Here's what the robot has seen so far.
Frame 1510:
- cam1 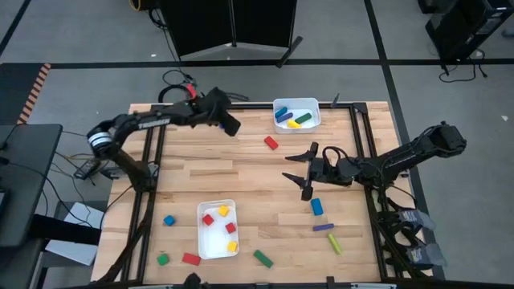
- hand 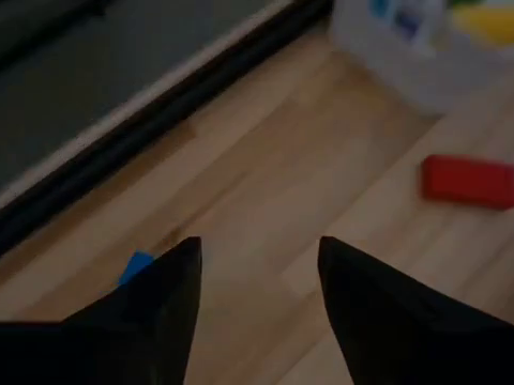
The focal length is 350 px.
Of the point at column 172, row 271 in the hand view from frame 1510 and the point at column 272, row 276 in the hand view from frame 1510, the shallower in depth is the point at column 172, row 271 in the hand view from frame 1510.
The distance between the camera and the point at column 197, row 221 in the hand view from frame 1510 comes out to 9 in.
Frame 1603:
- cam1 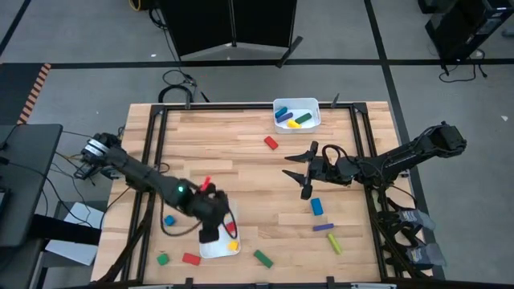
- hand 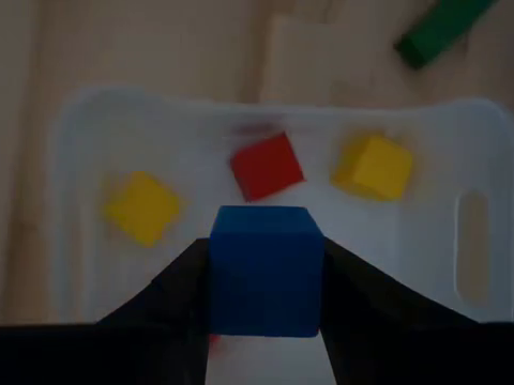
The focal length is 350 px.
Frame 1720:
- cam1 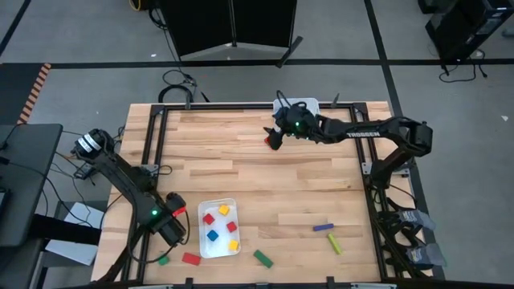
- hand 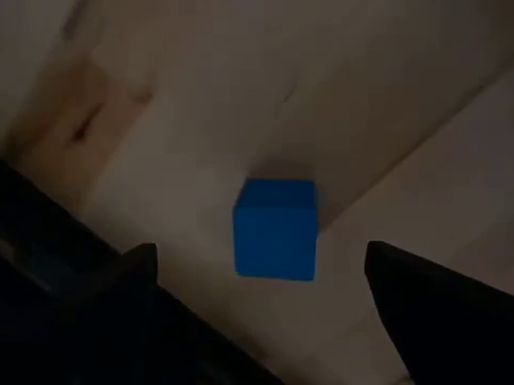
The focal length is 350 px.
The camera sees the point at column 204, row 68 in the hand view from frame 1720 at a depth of 5 in.
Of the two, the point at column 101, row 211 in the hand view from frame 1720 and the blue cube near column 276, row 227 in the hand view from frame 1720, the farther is the point at column 101, row 211 in the hand view from frame 1720.
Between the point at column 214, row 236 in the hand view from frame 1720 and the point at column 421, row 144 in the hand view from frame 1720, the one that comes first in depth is the point at column 421, row 144 in the hand view from frame 1720.
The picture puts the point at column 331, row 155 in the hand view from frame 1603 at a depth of 9 in.
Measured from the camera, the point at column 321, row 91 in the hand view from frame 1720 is 5 in away.
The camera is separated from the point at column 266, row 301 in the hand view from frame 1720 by 7 in.
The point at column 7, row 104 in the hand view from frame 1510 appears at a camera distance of 47 in.
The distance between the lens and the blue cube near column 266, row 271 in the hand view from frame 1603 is 3 in.
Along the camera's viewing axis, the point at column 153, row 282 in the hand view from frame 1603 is 3 in out.
